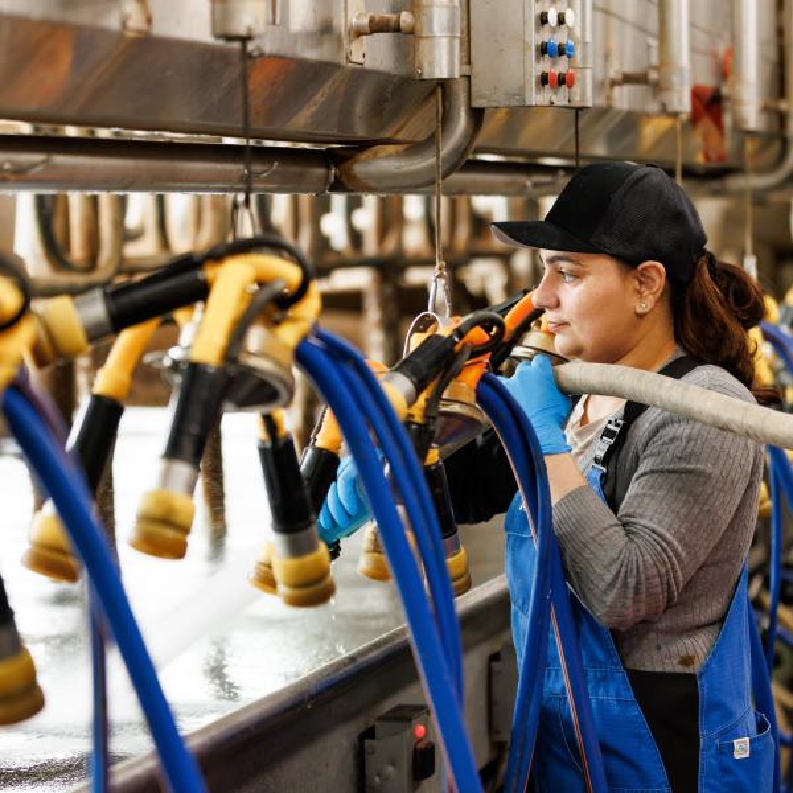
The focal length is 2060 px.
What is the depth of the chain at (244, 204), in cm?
192.7
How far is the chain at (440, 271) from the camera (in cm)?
227.8
